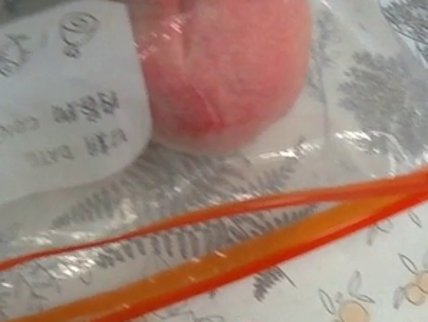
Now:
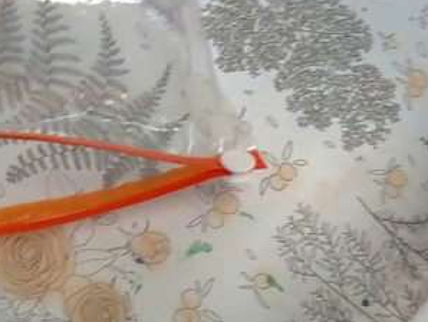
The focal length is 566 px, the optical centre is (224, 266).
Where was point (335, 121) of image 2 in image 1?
out of view
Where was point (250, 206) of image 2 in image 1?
[381, 321]
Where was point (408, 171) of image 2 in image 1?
out of view
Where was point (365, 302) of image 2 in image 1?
out of view
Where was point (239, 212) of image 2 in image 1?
out of view
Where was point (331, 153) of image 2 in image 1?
out of view
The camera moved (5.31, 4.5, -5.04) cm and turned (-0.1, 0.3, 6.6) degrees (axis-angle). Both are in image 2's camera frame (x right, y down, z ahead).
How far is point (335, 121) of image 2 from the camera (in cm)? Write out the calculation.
Same point in image 1: out of view, so can't triangulate
Depth by eye ≈ 30.0 cm
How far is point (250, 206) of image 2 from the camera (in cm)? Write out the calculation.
Same point in image 1: (381, 321)
Lens distortion: small
Corrected for the turn = (381, 321) rotated by (0.1, -0.3, -6.6) degrees = (383, 302)
Disparity in x = 383 - 250 = 133 px
Pixels from centre = 383 - 224 = 159 px
Depth = (focal length × move right - pixels from centre × move ahead) / disparity = (566 × 5.31 - 159 × (-5.04)) / 133 = (3005.46 - (-801.36)) / 133 = 3806.82 / 133 = 28.6 cm
